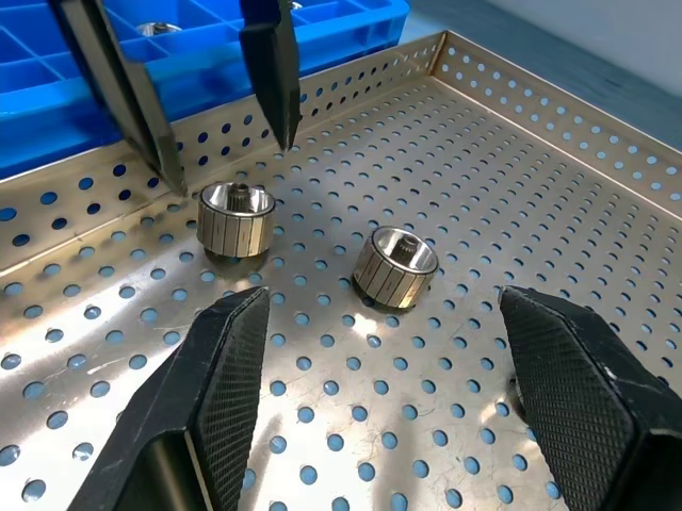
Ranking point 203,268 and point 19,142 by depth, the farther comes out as point 203,268.
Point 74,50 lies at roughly 0.127 m from the camera.
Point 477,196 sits 0.275 m from the camera.
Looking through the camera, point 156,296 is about 0.176 m away.
